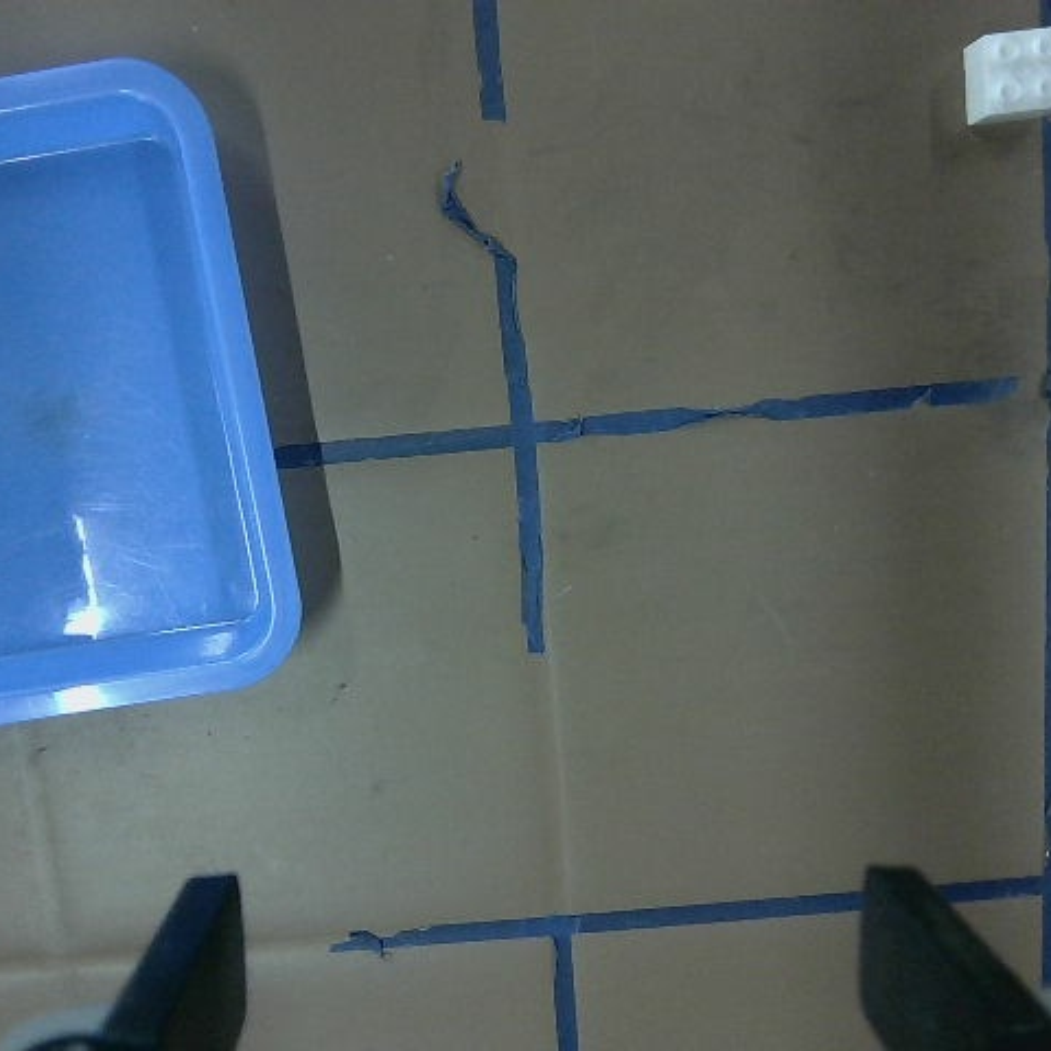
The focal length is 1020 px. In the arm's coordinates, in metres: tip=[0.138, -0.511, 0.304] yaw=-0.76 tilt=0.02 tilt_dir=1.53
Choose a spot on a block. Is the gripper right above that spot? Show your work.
Block: pixel (1014, 71)
Where the gripper would land: (507, 586)
Offset right in the picture ≈ 0.208 m
Offset up in the picture ≈ 0.212 m
Picture right, in the arm's axes = (cos(yaw), sin(yaw)) = (cos(-0.76), sin(-0.76)) = (0.725, -0.689)
Picture up, in the arm's axes = (-sin(yaw), cos(yaw)) = (0.689, 0.725)
Move = offset right × picture right + offset up × picture up = 0.208 × (0.725, -0.689) + 0.212 × (0.689, 0.725) = (0.297, 0.010) m
Goal = tip + move = (0.138, -0.511) + (0.297, 0.010) = (0.435, -0.501) m
Length of the move = √(0.297² + 0.010²) = 0.297 m
Lined up (within 0.02 m)? 0.297 ≥ 0.02, so no
